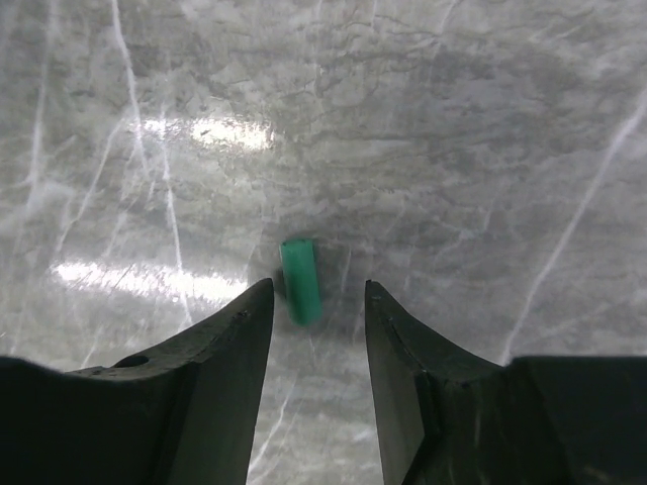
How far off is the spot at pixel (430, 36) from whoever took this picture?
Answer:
Around 0.133 m
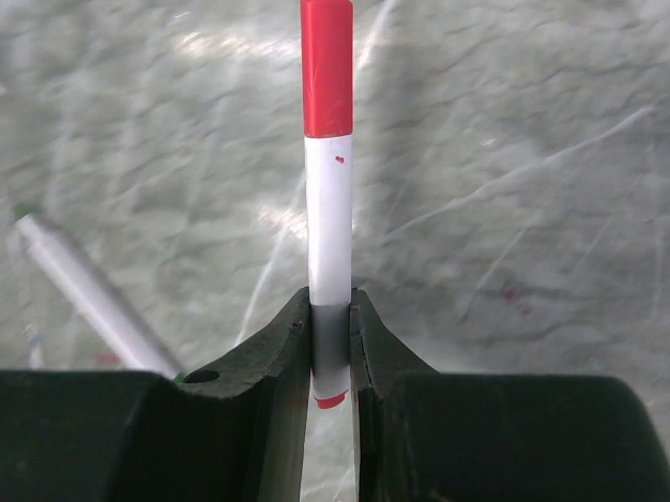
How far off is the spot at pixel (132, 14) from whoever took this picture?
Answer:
Around 0.154 m
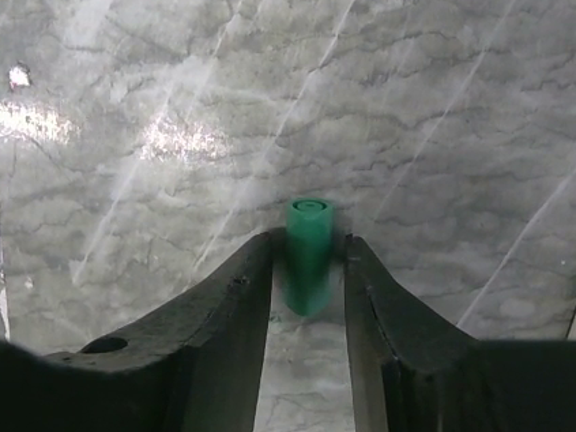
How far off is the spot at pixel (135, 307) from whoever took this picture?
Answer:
Around 0.165 m
